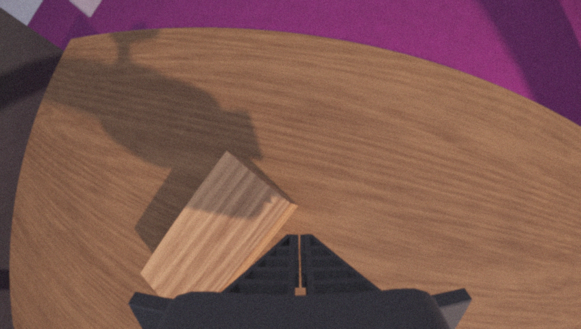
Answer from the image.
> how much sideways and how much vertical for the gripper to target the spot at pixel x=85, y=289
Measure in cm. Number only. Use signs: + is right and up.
[-20.5, -10.8]
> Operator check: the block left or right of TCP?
left
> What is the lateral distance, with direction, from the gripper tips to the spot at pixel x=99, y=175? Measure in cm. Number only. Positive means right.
-18.4
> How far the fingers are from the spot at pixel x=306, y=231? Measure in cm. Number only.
5.1
